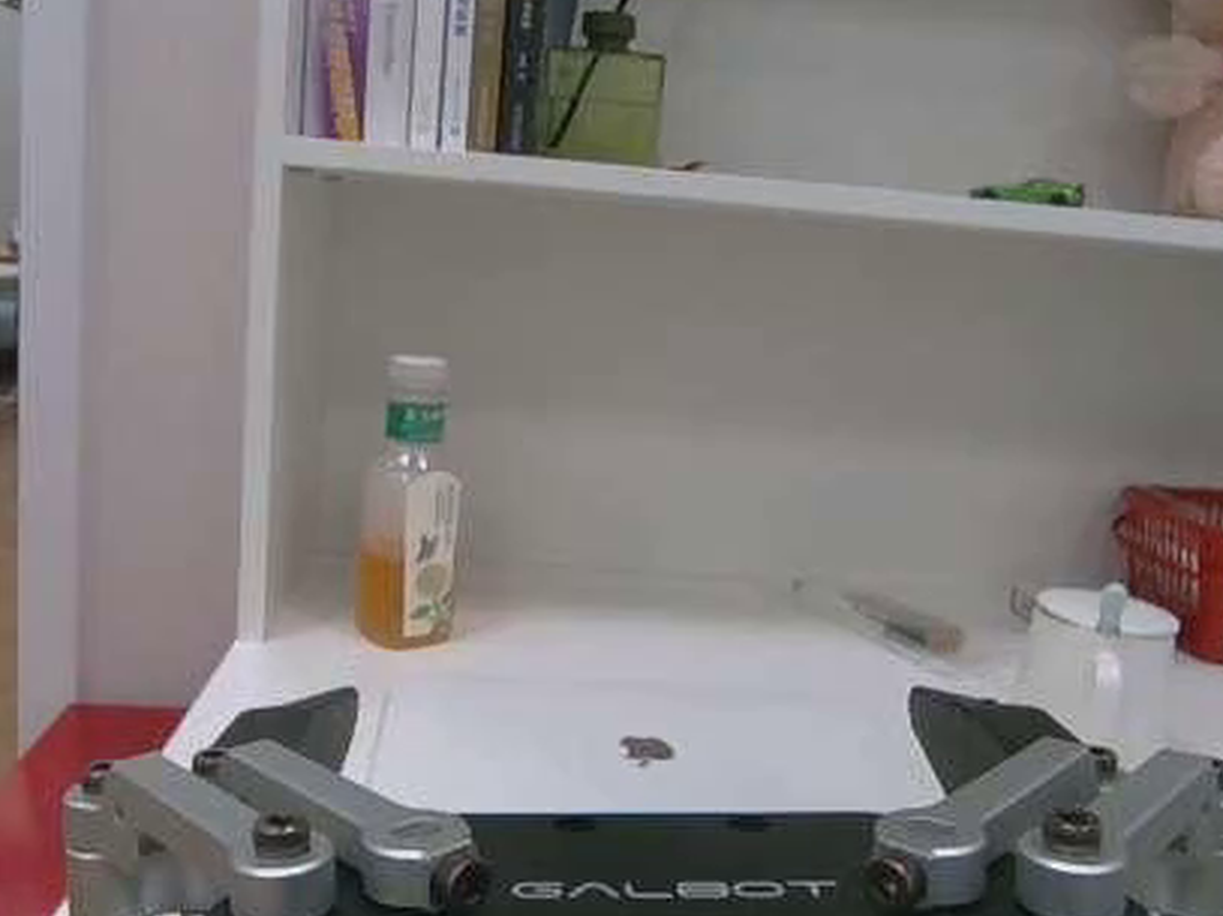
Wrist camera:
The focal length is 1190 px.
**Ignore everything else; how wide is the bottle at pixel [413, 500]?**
Approx. 0.067 m.

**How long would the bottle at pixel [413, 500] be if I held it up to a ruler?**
Approx. 0.204 m.

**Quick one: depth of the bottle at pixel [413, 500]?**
Approx. 0.813 m.

